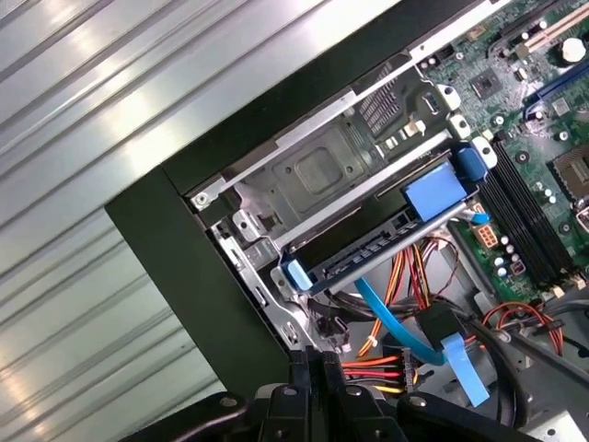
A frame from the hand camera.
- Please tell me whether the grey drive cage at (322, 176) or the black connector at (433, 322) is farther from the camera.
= grey drive cage
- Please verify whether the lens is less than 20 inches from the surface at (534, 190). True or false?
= true
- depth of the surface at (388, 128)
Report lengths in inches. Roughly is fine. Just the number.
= 11
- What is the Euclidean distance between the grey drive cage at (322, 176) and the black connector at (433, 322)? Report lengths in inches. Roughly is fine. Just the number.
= 9
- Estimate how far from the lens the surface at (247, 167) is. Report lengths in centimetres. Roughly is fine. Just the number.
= 18
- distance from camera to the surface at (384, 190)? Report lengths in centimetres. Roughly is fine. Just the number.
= 19
